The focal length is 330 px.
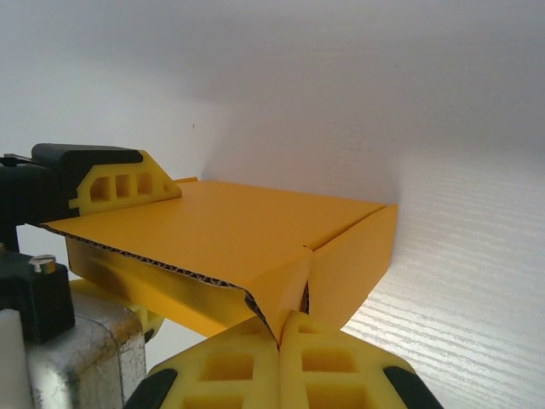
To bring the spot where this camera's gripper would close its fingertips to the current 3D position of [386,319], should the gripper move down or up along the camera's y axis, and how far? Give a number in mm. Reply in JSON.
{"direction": "down", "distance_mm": 32}

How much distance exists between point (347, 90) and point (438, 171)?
0.070 meters

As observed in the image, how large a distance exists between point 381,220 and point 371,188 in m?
0.039

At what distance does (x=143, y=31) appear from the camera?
0.284 metres

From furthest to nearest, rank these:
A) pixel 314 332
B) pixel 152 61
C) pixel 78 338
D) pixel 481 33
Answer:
pixel 152 61, pixel 481 33, pixel 78 338, pixel 314 332

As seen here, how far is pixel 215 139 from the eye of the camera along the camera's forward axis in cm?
25.1

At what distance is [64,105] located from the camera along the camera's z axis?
0.359 meters

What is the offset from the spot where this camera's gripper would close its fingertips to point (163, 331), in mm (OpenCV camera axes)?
(-102, 81, 207)

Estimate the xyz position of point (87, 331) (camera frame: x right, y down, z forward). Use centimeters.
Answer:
(-6.3, 4.3, 11.1)

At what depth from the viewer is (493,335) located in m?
0.165

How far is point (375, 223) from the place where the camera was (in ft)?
0.494

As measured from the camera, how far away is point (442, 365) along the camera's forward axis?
179 millimetres

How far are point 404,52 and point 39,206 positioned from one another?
0.191m

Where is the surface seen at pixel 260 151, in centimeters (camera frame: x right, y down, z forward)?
(-1.0, -3.6, 23.1)

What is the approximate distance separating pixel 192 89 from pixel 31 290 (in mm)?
197

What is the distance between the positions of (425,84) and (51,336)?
196mm

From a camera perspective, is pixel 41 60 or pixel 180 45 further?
pixel 41 60

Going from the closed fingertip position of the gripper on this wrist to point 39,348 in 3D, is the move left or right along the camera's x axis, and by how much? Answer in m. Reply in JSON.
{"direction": "left", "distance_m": 0.074}

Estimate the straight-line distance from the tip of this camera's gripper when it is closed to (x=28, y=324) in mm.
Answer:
78

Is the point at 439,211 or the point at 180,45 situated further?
the point at 180,45

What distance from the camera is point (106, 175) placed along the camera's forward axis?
158 millimetres

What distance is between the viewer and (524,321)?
15.8cm

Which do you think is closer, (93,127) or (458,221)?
(458,221)

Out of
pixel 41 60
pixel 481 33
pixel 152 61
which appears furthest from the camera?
pixel 41 60

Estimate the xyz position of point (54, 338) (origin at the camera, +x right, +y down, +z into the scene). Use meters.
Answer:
(-0.070, 0.043, 0.105)

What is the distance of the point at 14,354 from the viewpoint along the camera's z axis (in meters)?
0.100

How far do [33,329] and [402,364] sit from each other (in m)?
0.107
